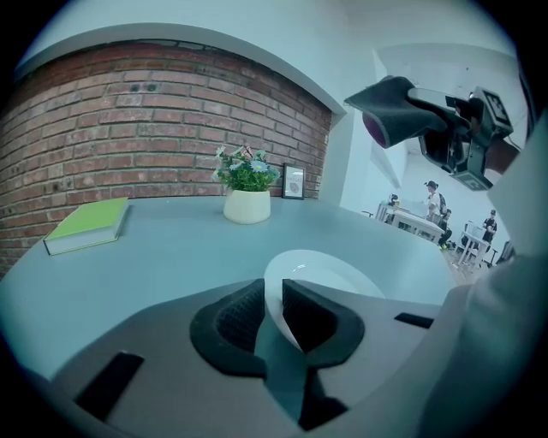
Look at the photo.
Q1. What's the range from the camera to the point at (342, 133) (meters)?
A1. approximately 0.765 m

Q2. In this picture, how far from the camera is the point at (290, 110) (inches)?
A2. approximately 24.4 in

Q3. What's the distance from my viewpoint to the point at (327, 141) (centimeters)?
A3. approximately 86.6 cm

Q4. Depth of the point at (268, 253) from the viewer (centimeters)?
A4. approximately 20.8 cm

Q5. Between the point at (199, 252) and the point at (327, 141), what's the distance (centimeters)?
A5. approximately 106.8 cm

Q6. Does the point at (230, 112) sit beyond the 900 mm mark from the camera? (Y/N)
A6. N

